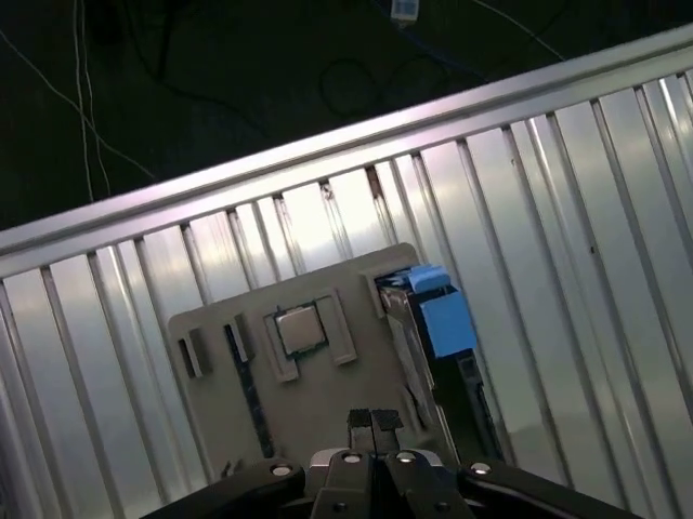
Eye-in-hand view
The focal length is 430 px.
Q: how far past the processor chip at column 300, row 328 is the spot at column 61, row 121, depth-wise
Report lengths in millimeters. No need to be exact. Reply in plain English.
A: It's 852 millimetres farther away.
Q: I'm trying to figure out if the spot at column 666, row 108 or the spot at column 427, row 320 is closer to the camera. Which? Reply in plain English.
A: The spot at column 427, row 320 is closest.
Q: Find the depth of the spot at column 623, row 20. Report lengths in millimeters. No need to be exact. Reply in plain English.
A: Maybe 1235 millimetres.
